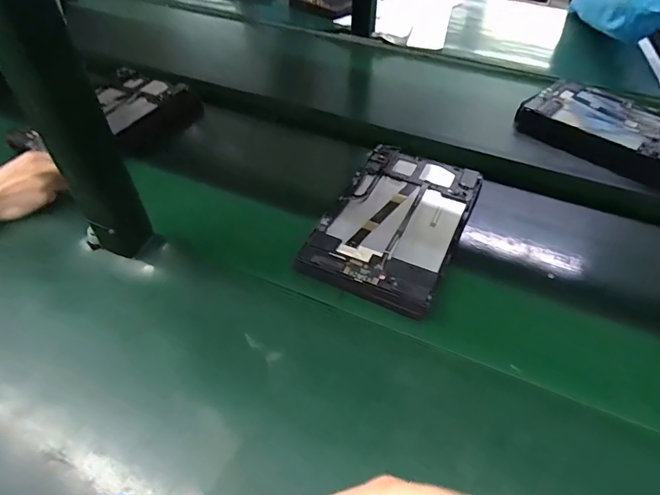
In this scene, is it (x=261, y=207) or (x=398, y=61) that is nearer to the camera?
(x=398, y=61)

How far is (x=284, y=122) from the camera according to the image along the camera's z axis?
3.349ft

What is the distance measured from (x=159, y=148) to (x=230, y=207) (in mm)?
294

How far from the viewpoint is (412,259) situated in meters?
0.455

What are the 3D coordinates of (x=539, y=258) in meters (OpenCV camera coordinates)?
(0.246, 0.013, 0.491)

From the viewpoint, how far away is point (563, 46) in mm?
980

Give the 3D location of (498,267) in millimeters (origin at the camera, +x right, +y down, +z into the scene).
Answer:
(190, 23, 474)

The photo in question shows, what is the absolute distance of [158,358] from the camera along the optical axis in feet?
1.367

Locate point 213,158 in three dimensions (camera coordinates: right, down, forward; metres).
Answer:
(-0.233, -0.178, 0.865)

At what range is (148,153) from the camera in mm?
681

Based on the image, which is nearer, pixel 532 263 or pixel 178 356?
pixel 178 356

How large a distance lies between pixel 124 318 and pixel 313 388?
20.7 centimetres

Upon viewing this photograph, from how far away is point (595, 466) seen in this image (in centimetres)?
32.9

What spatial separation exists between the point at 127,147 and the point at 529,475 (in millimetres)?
621

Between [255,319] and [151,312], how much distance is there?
4.47 inches

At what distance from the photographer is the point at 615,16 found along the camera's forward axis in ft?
2.594

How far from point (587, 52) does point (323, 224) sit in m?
0.843

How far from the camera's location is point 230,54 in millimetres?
1261

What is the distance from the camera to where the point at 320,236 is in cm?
47.9

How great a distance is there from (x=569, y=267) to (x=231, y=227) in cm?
73.8

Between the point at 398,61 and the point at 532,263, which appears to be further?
the point at 398,61

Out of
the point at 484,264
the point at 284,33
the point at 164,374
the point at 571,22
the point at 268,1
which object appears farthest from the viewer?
the point at 284,33

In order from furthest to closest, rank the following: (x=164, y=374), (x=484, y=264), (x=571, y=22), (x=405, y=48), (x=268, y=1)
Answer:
1. (x=268, y=1)
2. (x=571, y=22)
3. (x=405, y=48)
4. (x=484, y=264)
5. (x=164, y=374)
